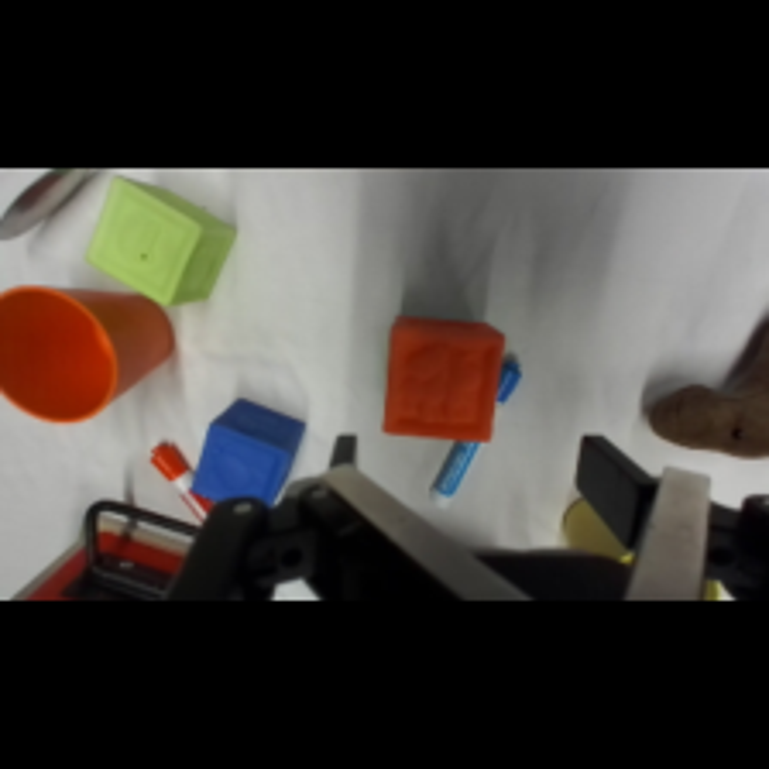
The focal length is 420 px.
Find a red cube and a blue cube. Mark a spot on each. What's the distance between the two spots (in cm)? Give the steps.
Red cube: at (444, 375), depth ≈ 22.3 cm
Blue cube: at (252, 451), depth ≈ 27.4 cm
Offset in the image plane ≈ 12.9 cm
Depth offset = 27.4 - 22.3 = 5.1 cm
Distance = sqrt(offset in the image plane^2 + depth offset^2) = sqrt(12.9^2 + 5.1^2) = 13.9 cm
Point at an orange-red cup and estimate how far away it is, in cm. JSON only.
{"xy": [66, 355], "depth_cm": 27.5}
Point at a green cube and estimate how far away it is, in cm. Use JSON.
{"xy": [163, 245], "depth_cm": 24.1}
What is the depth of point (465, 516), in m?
0.33
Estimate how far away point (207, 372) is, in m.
0.31
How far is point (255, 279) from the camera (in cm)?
28.9
